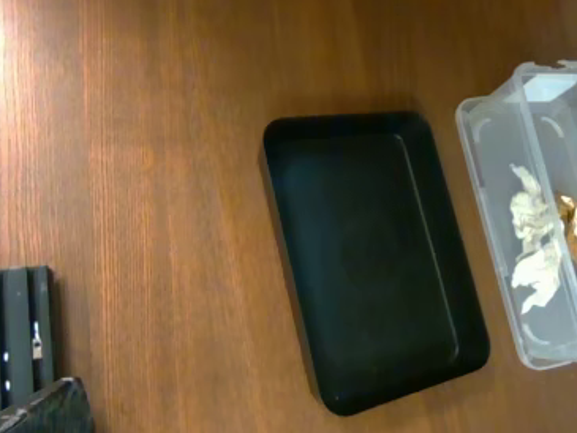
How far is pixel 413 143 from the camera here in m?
0.55

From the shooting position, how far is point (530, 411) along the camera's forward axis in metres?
0.52

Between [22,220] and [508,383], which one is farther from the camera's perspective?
[508,383]

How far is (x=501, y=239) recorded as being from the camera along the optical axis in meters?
0.56

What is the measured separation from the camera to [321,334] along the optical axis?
18.63 inches

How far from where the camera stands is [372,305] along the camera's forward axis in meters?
0.49

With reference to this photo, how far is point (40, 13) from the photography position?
0.47 m

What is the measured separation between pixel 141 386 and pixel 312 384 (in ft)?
0.47

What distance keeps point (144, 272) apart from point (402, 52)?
14.83 inches

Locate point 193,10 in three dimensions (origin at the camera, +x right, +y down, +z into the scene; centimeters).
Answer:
(-9.1, -20.2, 51.8)

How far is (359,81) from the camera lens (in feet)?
1.84

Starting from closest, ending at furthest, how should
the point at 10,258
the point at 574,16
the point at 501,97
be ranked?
1. the point at 10,258
2. the point at 501,97
3. the point at 574,16

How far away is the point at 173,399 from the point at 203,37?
335 mm

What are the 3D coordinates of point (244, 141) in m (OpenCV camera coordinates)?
(-0.041, -0.071, 0.499)

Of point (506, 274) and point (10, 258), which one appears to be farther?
point (506, 274)

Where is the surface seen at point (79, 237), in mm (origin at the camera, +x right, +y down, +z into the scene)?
(-166, 17, 433)

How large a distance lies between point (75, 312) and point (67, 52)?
224 millimetres

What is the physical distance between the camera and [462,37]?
629 mm

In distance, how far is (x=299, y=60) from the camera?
54.2 centimetres

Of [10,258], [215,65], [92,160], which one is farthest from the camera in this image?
[215,65]

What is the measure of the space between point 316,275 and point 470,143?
25.4 cm

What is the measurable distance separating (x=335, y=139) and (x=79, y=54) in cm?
24.6

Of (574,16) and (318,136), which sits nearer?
(318,136)
